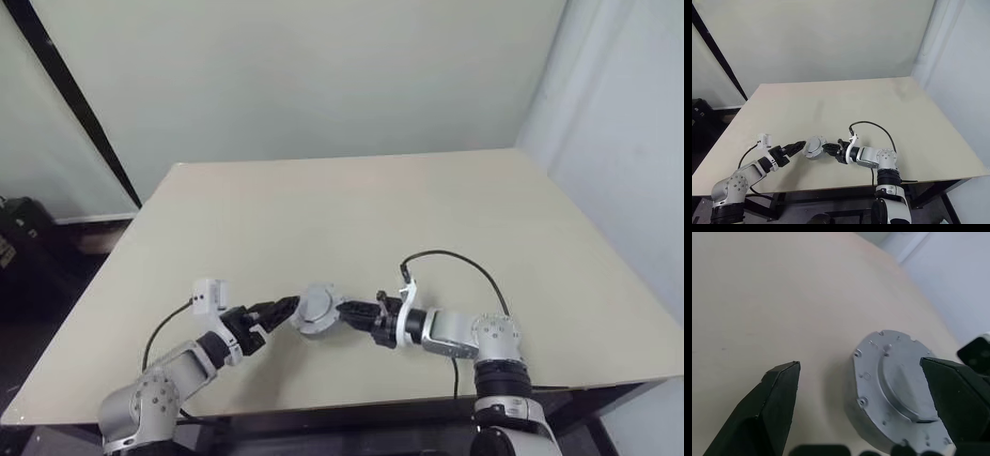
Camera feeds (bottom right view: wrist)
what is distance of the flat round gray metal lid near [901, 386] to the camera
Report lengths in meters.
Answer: 0.110
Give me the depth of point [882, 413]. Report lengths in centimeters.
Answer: 10.1
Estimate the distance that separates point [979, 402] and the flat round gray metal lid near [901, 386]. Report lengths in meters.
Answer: 0.050
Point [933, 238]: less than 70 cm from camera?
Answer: nope
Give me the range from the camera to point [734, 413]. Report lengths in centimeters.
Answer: 6.0
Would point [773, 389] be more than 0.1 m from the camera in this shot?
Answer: nope
